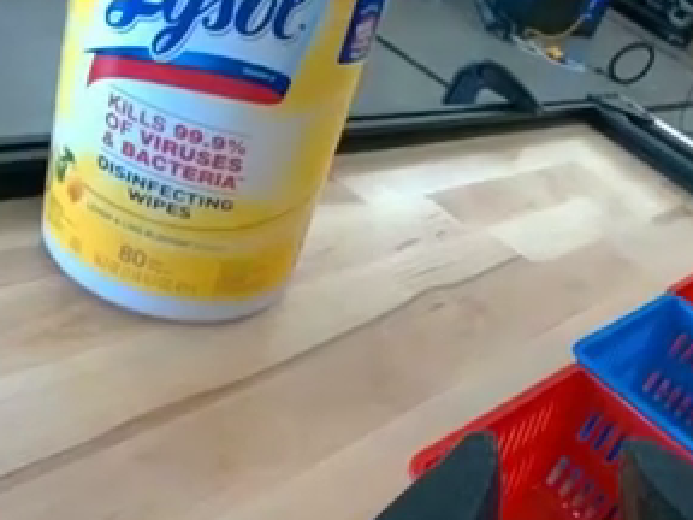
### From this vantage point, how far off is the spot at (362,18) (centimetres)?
30.5 cm

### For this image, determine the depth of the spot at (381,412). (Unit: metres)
0.348 m

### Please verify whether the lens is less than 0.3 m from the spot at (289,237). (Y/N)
N

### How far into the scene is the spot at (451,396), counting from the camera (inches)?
14.6 in

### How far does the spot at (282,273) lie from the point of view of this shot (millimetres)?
377 mm

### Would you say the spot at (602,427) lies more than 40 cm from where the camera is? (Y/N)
N

